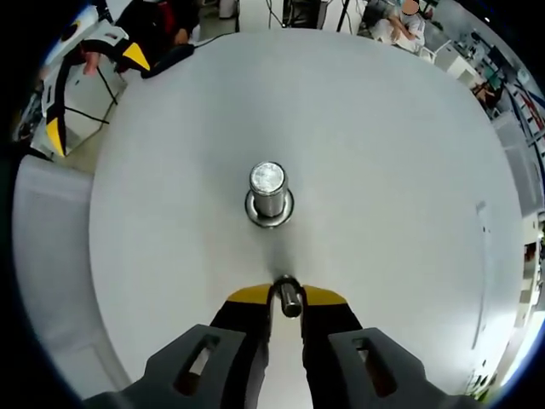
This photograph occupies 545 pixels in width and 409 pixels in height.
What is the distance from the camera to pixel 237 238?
143 mm

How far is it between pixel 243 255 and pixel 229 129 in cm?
12.3

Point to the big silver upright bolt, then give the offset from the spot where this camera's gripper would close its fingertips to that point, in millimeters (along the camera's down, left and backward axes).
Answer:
(269,190), offset (-70, 8, 42)

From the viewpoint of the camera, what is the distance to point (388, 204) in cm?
15.3

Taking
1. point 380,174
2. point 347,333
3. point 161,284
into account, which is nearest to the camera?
point 347,333

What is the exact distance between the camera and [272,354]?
4.69 inches

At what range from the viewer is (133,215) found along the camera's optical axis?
0.145m

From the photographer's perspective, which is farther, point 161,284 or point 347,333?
point 161,284

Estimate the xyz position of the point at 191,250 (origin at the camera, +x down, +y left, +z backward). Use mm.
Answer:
(36, 75, -140)

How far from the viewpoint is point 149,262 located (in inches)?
5.31

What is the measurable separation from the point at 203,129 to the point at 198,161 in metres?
0.039

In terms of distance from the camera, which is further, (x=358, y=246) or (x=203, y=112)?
(x=203, y=112)

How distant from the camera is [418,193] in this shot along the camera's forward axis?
0.157 metres

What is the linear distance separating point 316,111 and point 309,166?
0.238 feet

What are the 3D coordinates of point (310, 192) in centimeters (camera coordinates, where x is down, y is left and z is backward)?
(-1.3, -2.7, -15.4)

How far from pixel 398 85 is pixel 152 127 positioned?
380mm

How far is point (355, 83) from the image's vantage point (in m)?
0.194

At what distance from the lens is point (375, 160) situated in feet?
0.538
